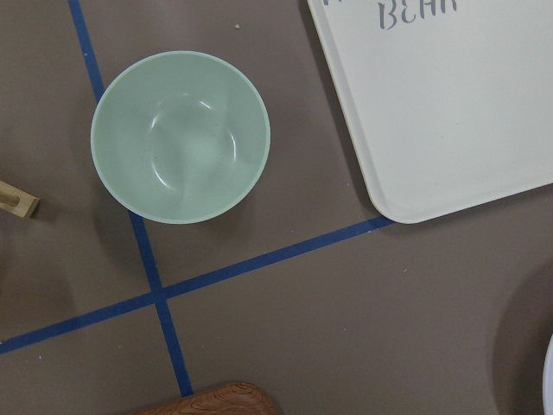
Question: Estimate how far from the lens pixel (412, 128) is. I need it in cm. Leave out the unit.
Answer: 36.5

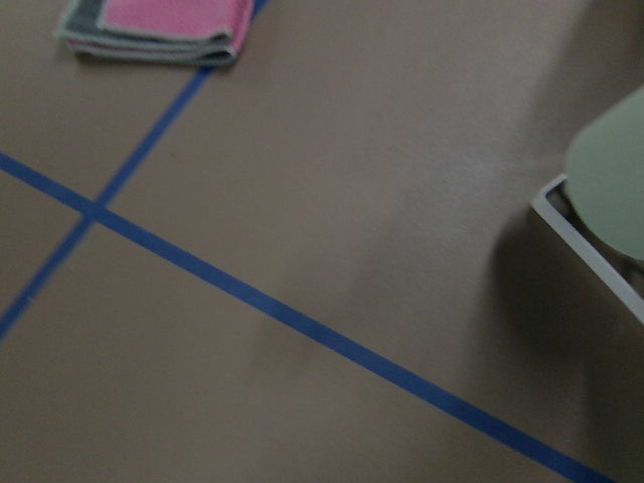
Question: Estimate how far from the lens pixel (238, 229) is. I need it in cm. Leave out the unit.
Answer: 27.8

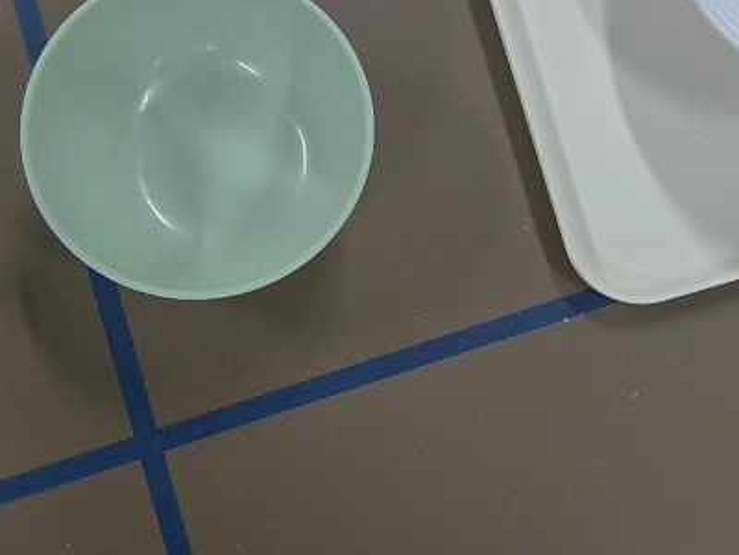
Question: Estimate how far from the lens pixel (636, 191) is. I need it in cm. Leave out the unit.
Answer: 39.0

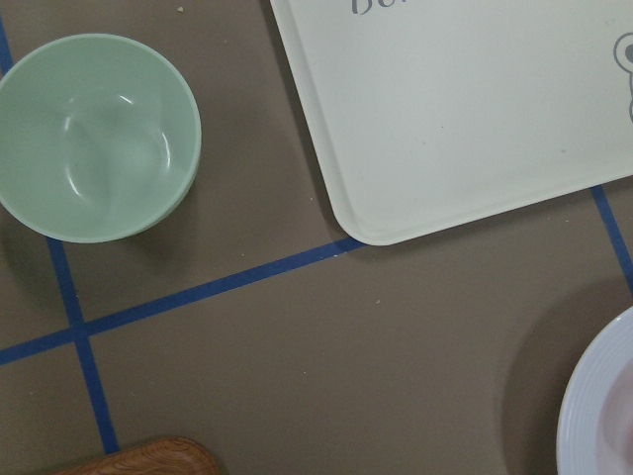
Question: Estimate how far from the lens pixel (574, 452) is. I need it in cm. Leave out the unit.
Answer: 29.6

